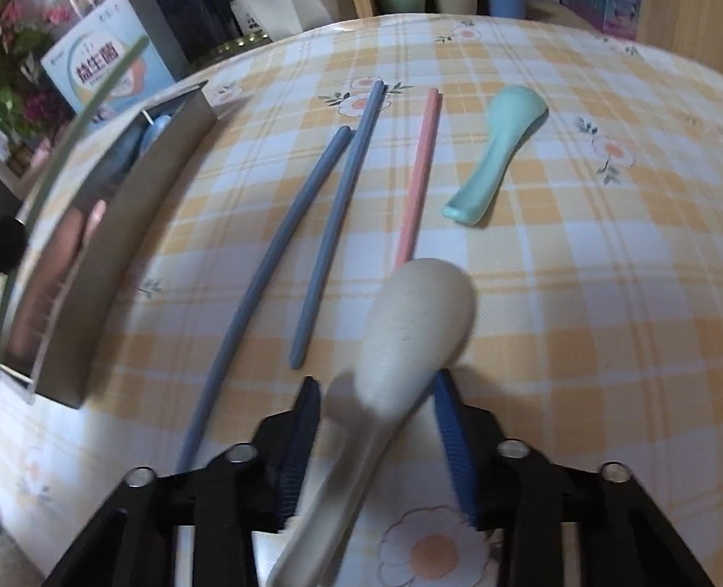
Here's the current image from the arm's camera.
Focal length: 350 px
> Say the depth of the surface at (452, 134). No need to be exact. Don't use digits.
one hundred ninety-three millimetres
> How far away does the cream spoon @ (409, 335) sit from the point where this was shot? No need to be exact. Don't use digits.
one hundred nineteen millimetres
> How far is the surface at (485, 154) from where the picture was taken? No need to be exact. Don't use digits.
one hundred seventy millimetres
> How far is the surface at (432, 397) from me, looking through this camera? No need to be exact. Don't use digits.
one hundred twenty-one millimetres
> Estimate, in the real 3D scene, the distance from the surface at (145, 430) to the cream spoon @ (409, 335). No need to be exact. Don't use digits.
one hundred thirty-five millimetres
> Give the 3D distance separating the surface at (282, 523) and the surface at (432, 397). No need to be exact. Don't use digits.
seventy-three millimetres
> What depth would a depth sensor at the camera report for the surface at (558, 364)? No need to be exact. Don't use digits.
one hundred fourteen millimetres
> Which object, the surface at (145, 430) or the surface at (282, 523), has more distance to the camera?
the surface at (145, 430)
